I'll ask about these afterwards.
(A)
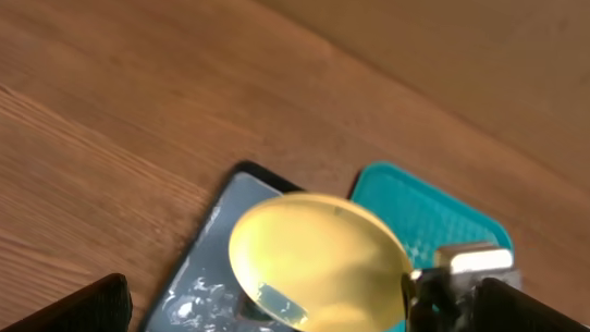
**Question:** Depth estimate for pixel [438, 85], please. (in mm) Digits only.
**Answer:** 669

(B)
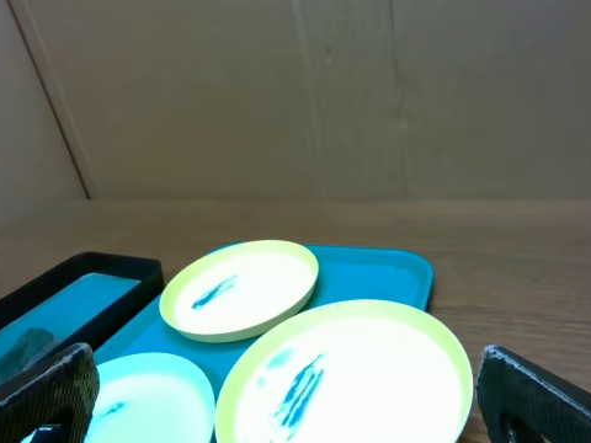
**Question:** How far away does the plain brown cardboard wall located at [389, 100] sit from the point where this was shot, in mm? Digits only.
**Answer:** 577

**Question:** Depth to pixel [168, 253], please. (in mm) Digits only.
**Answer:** 614

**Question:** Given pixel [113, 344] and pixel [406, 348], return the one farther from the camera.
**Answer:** pixel [113, 344]

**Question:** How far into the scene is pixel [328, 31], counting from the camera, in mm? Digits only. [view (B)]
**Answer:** 575

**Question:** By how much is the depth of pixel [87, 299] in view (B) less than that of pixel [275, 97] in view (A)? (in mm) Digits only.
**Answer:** 94

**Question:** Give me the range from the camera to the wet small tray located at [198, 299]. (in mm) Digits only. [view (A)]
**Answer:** 457

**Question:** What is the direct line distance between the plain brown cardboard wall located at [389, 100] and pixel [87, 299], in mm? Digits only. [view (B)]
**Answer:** 497

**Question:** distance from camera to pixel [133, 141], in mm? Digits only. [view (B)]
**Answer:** 865

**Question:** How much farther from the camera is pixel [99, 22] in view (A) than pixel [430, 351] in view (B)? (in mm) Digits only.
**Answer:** 267

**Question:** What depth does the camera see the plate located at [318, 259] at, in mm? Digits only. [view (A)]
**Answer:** 359

